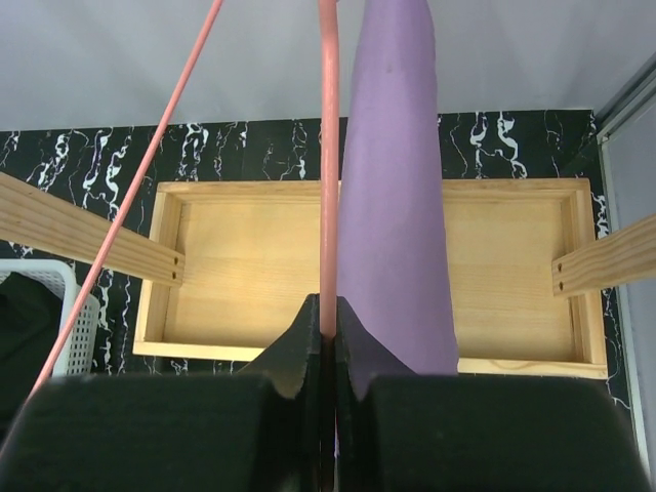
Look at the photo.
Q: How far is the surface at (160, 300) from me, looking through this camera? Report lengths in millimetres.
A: about 549 millimeters
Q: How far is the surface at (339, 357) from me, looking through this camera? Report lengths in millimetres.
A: about 86 millimeters
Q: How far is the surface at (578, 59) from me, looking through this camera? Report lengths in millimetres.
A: about 472 millimeters
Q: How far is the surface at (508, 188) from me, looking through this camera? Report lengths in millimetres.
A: about 503 millimeters
